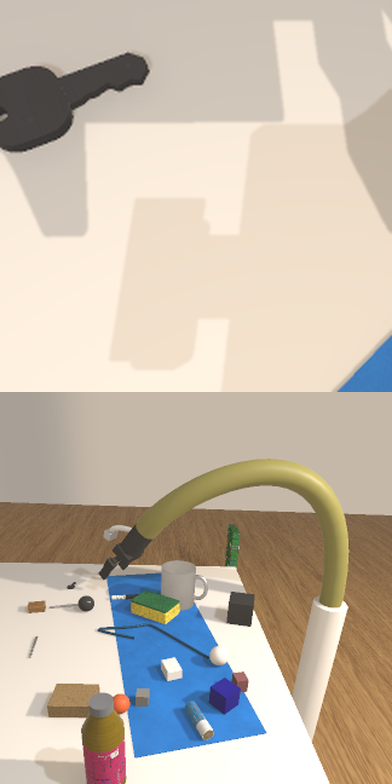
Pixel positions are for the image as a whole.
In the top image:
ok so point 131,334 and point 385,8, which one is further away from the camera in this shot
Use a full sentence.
Of point 131,334 and point 385,8, the one sitting further away is point 385,8.
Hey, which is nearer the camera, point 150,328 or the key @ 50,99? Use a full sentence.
Out of point 150,328 and the key @ 50,99, closest to the camera is point 150,328.
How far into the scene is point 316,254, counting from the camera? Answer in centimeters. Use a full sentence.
The camera sees point 316,254 at a depth of 15 cm.
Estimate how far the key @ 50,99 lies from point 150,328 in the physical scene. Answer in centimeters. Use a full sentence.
The distance separating point 150,328 and the key @ 50,99 is roughly 6 cm.
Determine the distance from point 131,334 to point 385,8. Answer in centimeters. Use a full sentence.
The vector from point 131,334 to point 385,8 has a length of 11 cm.
